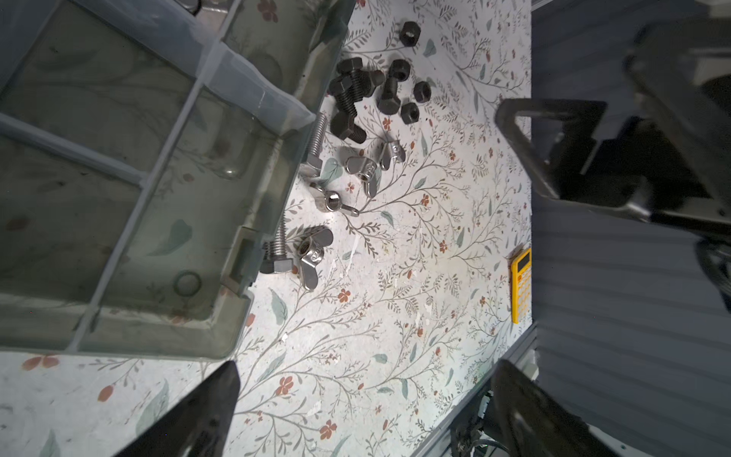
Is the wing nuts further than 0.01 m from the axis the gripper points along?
Yes
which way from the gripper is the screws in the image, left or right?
Left
